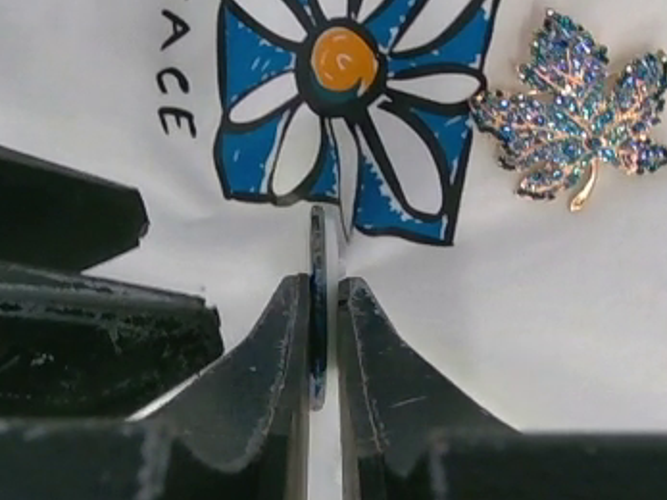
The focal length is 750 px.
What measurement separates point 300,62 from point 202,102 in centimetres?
2.8

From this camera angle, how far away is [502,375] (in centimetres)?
16.9

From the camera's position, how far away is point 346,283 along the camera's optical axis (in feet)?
0.455

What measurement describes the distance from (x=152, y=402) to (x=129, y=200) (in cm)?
4.6

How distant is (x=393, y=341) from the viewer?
4.30 inches

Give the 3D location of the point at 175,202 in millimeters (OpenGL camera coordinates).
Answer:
(-38, 12, -182)

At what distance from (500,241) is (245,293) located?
61mm

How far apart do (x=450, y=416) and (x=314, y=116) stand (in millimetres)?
98

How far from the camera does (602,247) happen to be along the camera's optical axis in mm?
161

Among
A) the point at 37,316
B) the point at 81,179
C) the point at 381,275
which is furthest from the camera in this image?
the point at 381,275

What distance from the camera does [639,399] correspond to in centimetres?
16.2

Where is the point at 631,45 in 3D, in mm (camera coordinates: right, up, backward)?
(61, 42, -152)

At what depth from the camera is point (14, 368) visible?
10.6 cm

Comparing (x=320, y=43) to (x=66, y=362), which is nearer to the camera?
(x=66, y=362)

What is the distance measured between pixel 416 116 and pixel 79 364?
0.087 metres

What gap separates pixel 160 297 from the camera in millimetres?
120

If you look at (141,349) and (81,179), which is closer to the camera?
(141,349)

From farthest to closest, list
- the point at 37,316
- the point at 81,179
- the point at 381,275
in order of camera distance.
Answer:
the point at 381,275 > the point at 81,179 > the point at 37,316

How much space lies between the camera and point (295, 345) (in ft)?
0.350

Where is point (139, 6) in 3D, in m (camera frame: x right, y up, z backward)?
(-0.046, 0.058, -0.175)

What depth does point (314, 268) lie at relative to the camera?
6.71 inches

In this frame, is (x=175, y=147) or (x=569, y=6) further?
(x=175, y=147)
